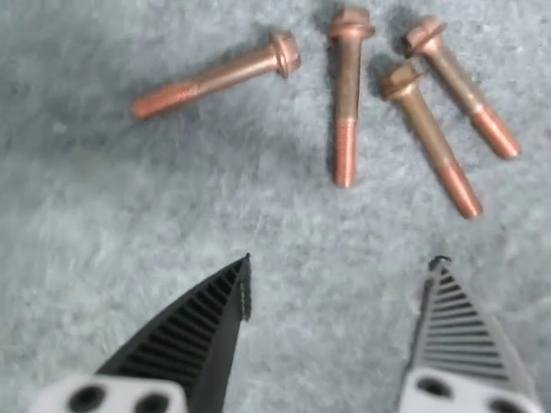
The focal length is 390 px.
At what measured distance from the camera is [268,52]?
6.34 inches

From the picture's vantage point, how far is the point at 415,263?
18.0 cm

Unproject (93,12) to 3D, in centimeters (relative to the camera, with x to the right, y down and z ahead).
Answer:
(-7.8, -8.3, 16.7)

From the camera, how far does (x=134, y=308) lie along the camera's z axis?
0.567 ft

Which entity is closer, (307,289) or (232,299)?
(232,299)

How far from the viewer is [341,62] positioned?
0.550ft

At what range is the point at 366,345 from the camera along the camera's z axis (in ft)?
0.592

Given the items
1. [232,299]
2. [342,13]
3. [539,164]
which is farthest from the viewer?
[539,164]

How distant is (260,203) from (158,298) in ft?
0.201

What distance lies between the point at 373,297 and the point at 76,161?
144mm

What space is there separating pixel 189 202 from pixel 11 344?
0.099 metres

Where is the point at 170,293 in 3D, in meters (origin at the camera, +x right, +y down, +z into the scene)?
(-0.046, 0.038, 0.174)

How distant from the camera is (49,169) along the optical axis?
0.552ft

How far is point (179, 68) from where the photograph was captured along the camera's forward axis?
17.0cm

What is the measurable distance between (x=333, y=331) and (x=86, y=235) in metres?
0.117

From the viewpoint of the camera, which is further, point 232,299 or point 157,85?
point 157,85

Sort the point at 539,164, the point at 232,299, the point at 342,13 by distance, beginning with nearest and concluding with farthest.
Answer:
the point at 232,299
the point at 342,13
the point at 539,164

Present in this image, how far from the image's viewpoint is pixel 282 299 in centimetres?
17.7

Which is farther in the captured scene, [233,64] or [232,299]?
[233,64]

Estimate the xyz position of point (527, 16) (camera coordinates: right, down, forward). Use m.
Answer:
(0.116, -0.088, 0.180)

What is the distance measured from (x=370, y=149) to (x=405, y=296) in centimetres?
6.9

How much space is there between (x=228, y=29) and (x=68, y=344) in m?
0.154

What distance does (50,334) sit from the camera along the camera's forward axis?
0.172m
